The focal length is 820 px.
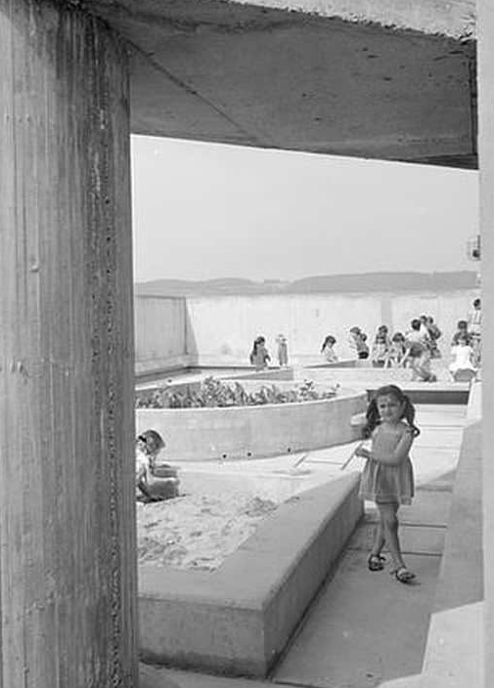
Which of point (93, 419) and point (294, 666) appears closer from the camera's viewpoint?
point (93, 419)

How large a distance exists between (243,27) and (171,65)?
0.53 m

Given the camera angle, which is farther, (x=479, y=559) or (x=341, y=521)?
(x=341, y=521)

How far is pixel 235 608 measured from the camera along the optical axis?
471cm

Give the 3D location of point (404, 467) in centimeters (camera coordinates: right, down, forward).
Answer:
(120, 94, 632)

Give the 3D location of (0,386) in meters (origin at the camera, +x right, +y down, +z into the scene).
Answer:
(-0.78, 0.13, 2.58)

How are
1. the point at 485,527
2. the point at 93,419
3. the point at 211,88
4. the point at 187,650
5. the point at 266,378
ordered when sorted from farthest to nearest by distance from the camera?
1. the point at 266,378
2. the point at 187,650
3. the point at 211,88
4. the point at 93,419
5. the point at 485,527

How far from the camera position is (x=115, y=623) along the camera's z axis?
3044mm

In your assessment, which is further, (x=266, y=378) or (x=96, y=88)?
(x=266, y=378)

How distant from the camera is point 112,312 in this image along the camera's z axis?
3.03m

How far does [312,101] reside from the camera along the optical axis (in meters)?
3.70

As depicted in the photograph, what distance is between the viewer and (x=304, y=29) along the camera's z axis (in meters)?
2.81

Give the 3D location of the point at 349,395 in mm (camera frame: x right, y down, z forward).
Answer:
(1639, 821, 13208)

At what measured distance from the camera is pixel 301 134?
14.3 ft

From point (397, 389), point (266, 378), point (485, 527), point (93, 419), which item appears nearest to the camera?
point (485, 527)

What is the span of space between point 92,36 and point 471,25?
51.7 inches

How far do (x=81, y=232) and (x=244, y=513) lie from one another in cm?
544

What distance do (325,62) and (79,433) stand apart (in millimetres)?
1663

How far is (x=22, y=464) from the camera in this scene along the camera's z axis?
8.64 feet

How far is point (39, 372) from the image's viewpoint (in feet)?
8.80

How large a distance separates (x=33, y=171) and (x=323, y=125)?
1.91 metres

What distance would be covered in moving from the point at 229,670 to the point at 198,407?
774 cm

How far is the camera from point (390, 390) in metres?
6.42
